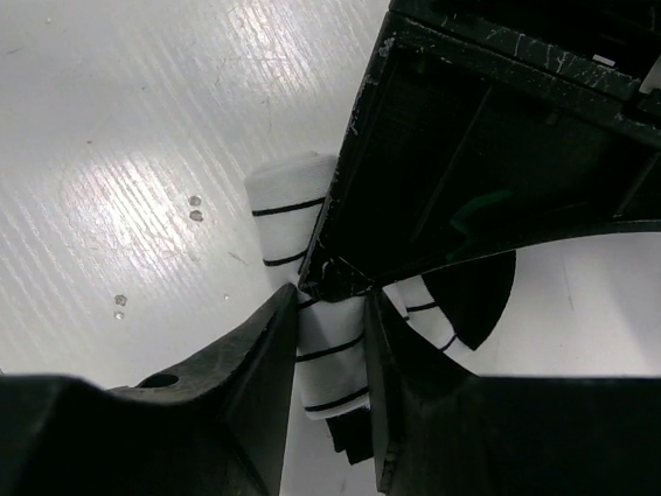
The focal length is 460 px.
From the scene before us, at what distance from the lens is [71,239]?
0.159 metres

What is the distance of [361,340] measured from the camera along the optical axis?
0.506 ft

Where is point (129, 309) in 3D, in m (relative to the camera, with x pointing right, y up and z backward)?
(-0.070, -0.021, -0.161)

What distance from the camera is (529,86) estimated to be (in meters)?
0.085

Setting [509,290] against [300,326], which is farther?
[509,290]

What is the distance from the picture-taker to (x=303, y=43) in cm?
16.5

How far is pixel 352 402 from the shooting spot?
15.6 cm

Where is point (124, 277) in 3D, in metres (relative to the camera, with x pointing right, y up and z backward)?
(-0.071, -0.010, -0.161)

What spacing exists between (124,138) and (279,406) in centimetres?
10.8

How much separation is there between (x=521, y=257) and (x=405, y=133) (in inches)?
3.77

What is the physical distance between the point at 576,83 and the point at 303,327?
102 millimetres

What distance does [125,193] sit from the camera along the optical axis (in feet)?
0.525

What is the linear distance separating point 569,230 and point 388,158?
0.045 metres

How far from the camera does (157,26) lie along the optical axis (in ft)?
0.524

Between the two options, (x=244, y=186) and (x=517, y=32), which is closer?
(x=517, y=32)

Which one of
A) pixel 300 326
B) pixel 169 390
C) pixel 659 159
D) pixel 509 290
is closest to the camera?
pixel 169 390

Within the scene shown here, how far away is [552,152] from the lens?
0.097 metres

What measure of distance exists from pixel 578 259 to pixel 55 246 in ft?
0.631

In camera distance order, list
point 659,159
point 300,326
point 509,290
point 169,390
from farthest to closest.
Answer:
1. point 509,290
2. point 300,326
3. point 659,159
4. point 169,390

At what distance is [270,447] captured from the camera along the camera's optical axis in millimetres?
99

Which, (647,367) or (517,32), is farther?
(647,367)

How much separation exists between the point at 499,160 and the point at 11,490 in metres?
0.098

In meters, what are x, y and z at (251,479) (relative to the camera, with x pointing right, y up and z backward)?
(-0.014, -0.041, -0.082)
